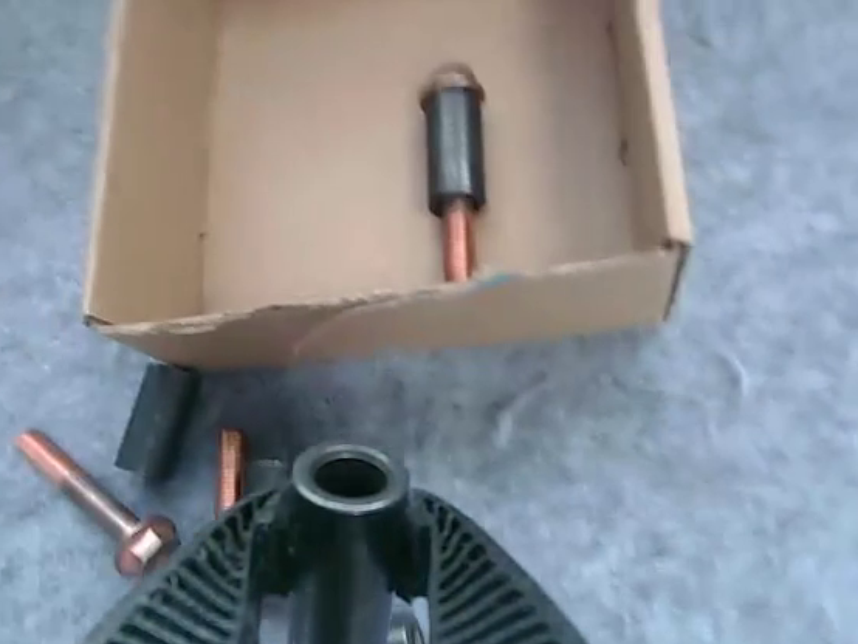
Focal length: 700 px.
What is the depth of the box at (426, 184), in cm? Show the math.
True span ≈ 15.3 cm
Edge pixels: (95, 184), (683, 184)
Span in the image = 683 − 95 = 588 px
Depth = focal length × true span ÷ span in the image = 700 × 15.3 ÷ 588 = 18.2 cm
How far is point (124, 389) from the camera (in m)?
0.24
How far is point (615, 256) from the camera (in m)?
0.20
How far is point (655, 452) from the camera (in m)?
0.18
